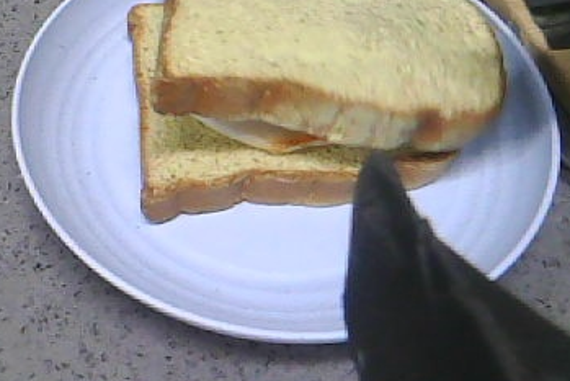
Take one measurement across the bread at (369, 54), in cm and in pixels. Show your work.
True span ≈ 13.5 cm
Edge pixels: (164, 28), (503, 71)
Span in the image = sqrt((503 - 164)^2 + (71 - 28)^2) = 342 px
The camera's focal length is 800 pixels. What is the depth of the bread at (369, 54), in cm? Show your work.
Depth = focal length * true span / span in the image = 800 * 13.5 / 342 = 31.6 cm
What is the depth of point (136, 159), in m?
0.351
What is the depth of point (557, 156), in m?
0.314
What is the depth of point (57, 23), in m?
0.374
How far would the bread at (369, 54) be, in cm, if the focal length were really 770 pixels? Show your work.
Depth = focal length * true span / span in the image = 770 * 13.5 / 342 = 30.4 cm
